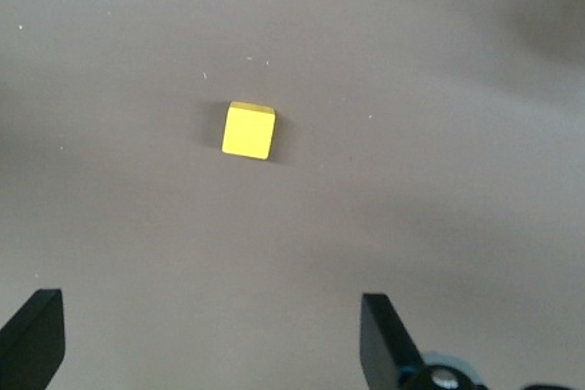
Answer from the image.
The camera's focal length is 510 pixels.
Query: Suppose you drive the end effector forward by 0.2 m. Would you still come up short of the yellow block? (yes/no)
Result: yes
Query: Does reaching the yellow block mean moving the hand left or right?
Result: right
